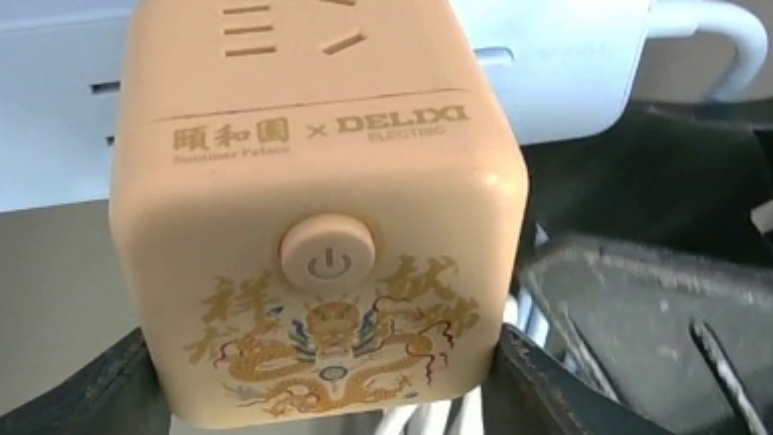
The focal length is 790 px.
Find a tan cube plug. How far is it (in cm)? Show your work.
Location: (317, 210)
Opposite edges: (110, 218), (524, 166)
Apparent size = √((524 - 110)² + (218 - 166)²) = 417 px
Actual size ≈ 5.9 cm
Distance from the camera = focal length · actual size / apparent size = 790 · 5.9 / 417 = 11.2 cm
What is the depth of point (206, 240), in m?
0.109
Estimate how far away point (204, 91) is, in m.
0.117
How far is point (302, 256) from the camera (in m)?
0.111
